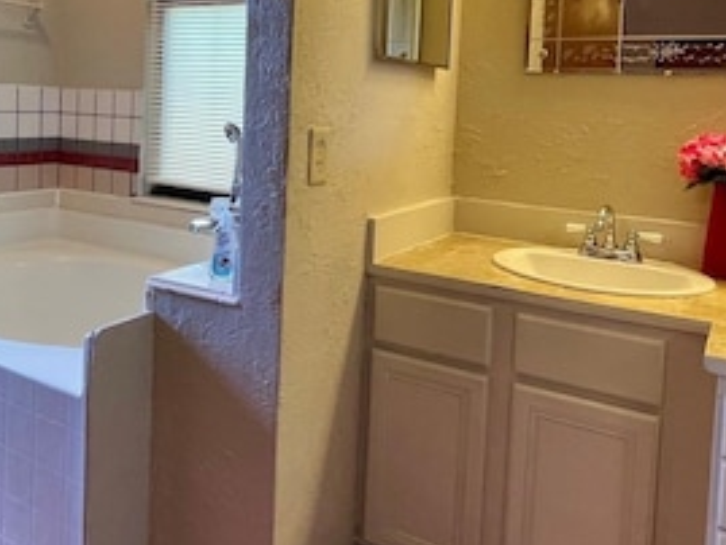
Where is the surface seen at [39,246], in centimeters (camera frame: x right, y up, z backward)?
(-140, 14, -292)

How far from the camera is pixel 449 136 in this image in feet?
6.86

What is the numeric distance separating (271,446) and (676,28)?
1.45m

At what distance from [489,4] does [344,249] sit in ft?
3.06

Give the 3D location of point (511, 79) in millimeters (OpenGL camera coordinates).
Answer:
(445, 593, -1992)

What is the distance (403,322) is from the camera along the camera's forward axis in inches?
68.4

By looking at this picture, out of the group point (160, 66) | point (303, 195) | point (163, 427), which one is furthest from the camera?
point (160, 66)

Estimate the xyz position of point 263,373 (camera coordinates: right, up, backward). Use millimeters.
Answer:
(-216, -193, -1519)

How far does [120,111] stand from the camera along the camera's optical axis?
9.23 ft

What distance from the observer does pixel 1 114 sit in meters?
2.76

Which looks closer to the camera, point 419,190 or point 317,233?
point 317,233

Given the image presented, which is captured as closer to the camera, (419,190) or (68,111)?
(419,190)

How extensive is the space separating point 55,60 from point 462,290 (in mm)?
2295

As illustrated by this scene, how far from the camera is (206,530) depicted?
170cm

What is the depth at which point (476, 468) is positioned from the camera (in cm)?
172

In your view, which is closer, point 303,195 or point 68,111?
point 303,195

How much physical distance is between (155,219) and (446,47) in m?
1.49

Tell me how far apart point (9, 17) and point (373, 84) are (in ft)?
6.44

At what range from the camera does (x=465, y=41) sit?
2025 millimetres

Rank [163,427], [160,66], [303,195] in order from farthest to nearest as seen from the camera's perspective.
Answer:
1. [160,66]
2. [163,427]
3. [303,195]

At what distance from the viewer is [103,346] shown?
1.55 meters

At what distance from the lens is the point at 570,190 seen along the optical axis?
1986 mm

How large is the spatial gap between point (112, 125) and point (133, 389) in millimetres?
1605
